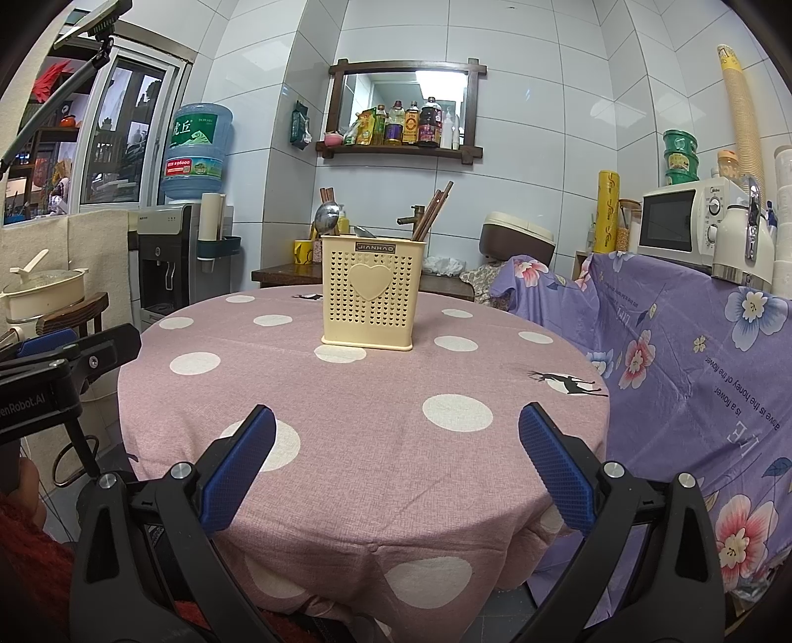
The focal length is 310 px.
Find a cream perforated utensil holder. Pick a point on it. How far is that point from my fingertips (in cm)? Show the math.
Where the fingertips would meet: pixel (399, 403), depth ≈ 12.9 cm
Cream perforated utensil holder: pixel (370, 277), depth ≈ 40.6 cm
Ahead = object depth − fingertip depth = 40.6 − 12.9 = 27.7 cm
Right of the fingertips ≈ -3.7 cm
Down from the fingertips ≈ -9.2 cm
Straight-line distance = √(ahead² + right² + down²) = √(27.7² + (-3.7)² + (-9.2)²) = 29.4 cm
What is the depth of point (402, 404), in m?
0.30
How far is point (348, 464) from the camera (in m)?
0.21
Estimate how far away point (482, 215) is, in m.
1.27
